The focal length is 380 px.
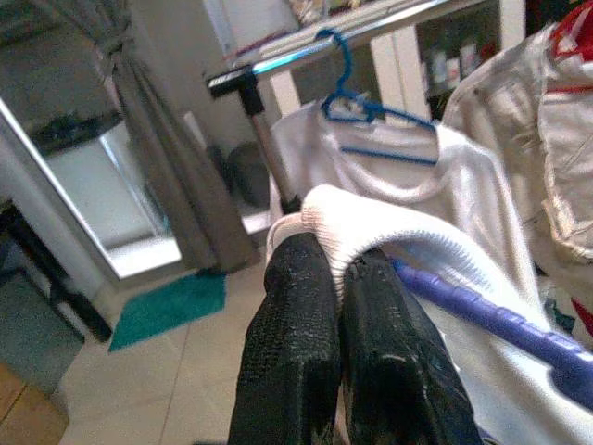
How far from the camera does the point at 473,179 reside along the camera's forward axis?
41.6cm

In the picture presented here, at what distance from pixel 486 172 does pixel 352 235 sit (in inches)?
15.20

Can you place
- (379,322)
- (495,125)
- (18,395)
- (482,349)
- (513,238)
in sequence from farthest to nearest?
(18,395)
(495,125)
(513,238)
(482,349)
(379,322)

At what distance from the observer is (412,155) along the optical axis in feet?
1.473

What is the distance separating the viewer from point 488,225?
1.416 ft

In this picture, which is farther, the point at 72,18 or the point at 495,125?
the point at 72,18

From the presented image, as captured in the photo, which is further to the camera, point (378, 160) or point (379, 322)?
point (378, 160)

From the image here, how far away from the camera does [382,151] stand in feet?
1.534

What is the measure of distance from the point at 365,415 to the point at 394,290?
2.2 centimetres

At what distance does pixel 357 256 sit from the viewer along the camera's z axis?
3.10 inches

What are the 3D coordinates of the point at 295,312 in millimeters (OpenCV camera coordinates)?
(-1, 16, 65)

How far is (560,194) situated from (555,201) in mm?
81

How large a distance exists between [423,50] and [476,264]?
3.630 feet

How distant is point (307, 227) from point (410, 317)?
0.127 feet

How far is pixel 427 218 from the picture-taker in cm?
9.2

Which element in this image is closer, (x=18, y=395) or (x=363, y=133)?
(x=363, y=133)

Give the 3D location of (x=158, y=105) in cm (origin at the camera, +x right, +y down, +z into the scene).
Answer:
(-46.4, -38.8, 123.6)

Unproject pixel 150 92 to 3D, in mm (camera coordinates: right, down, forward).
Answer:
(-484, -425, 1217)

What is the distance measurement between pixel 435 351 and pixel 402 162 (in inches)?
16.72

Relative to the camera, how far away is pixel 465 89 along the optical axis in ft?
1.942

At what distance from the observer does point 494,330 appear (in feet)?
0.284

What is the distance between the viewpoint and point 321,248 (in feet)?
0.273

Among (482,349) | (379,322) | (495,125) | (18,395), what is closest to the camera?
(379,322)
